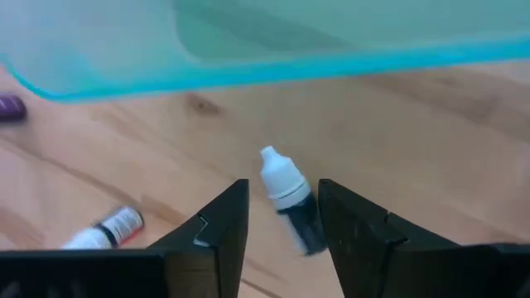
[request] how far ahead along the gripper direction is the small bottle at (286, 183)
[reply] 0.9 cm
